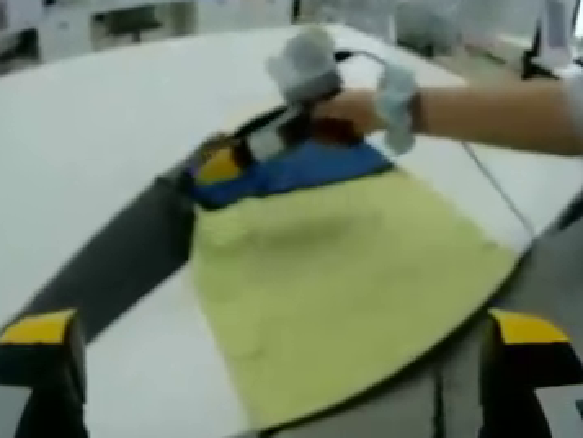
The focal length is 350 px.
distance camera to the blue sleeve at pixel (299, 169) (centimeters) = 50.9
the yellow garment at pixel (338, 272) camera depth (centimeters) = 37.8
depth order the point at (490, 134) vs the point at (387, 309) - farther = point at (387, 309)
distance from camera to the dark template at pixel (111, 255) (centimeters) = 36.4
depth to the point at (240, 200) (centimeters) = 45.2
